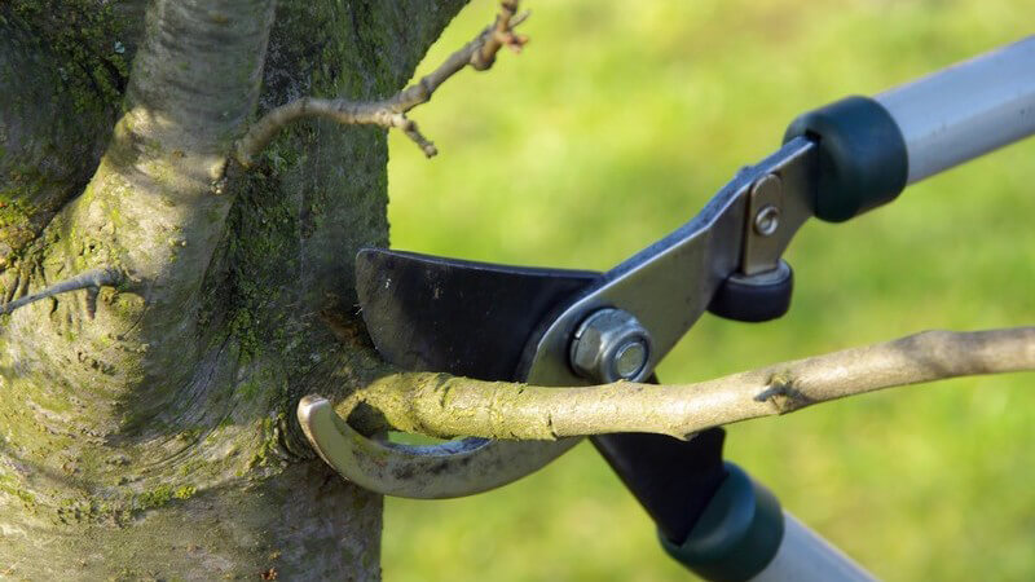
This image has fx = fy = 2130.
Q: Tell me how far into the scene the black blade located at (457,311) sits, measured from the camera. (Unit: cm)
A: 56.7 cm
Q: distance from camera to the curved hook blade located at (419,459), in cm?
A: 54.6 cm
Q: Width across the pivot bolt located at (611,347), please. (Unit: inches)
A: 0.8 in
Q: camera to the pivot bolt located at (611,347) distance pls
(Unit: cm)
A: 58.7 cm
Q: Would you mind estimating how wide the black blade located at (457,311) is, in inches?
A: 1.2 in
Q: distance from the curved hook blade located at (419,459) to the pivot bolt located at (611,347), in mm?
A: 71 mm
